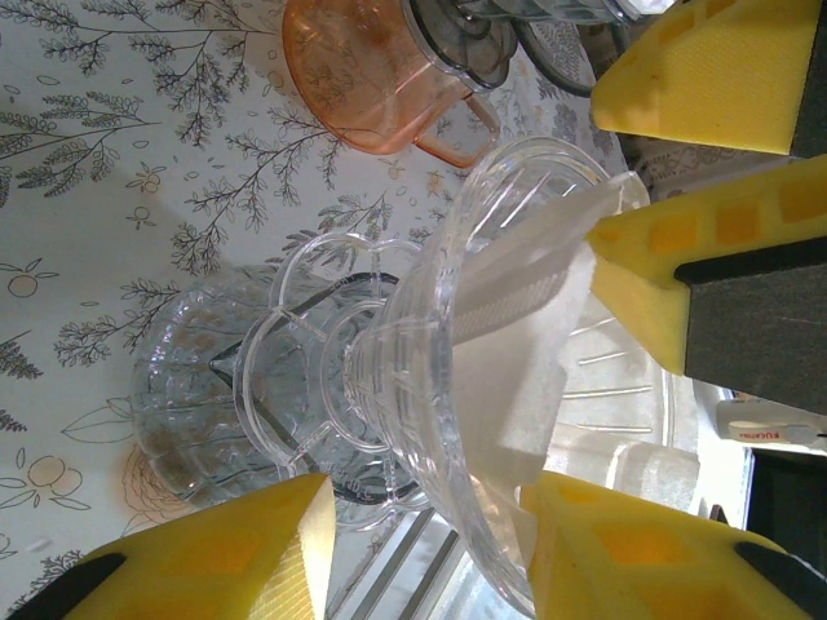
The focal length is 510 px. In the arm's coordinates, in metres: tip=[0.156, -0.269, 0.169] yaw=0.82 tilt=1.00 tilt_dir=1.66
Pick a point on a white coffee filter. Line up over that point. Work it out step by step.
White coffee filter: pixel (517, 362)
Going straight down, the gripper lands at: (427, 494)
Offset right in the picture ~ 0.009 m
Offset up in the picture ~ 0.024 m
Picture right, in the arm's axes = (cos(yaw), sin(yaw)) = (cos(0.82), sin(0.82)) = (0.682, 0.731)
Picture up, in the arm's axes = (-sin(yaw), cos(yaw)) = (-0.731, 0.682)
Move = offset right * picture right + offset up * picture up = 0.009 * (0.682, 0.731) + 0.024 * (-0.731, 0.682) = (-0.011, 0.023) m
Goal = tip + move = (0.156, -0.269) + (-0.011, 0.023) = (0.145, -0.246) m
Distance to move = sqrt((-0.011)**2 + 0.023**2) = 0.025 m
Lined up before moving (within 0.02 m)? 0.025 >= 0.02, so no
